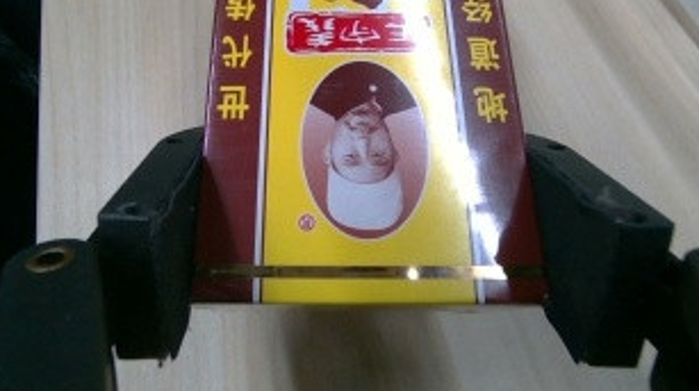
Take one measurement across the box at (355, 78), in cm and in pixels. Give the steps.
True size ≈ 5.4 cm
Edge pixels: (212, 78), (511, 78)
Size in the image = 511 - 212 = 299 px
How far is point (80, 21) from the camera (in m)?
0.18
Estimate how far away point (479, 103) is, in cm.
8.8
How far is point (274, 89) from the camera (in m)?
0.09
